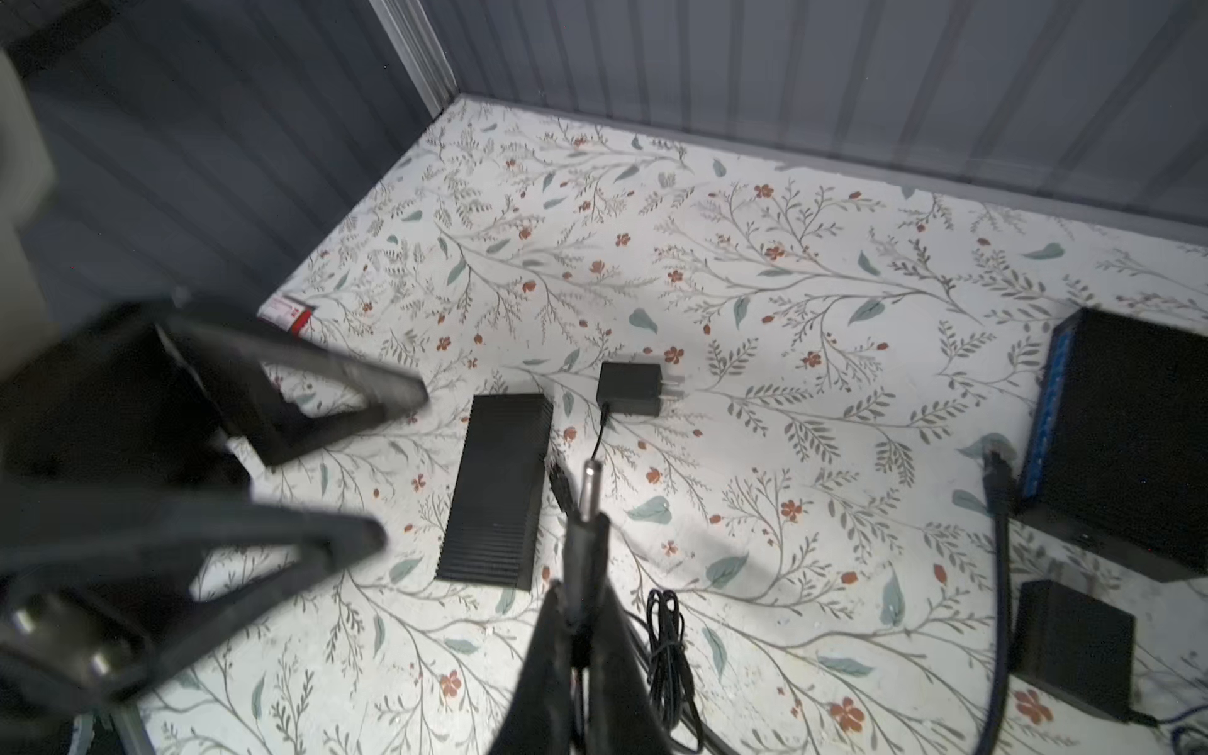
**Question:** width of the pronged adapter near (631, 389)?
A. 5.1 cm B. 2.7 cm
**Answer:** A. 5.1 cm

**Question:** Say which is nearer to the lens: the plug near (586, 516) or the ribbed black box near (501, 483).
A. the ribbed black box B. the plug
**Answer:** B. the plug

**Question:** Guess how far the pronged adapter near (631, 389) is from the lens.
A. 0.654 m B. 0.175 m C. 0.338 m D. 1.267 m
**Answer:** C. 0.338 m

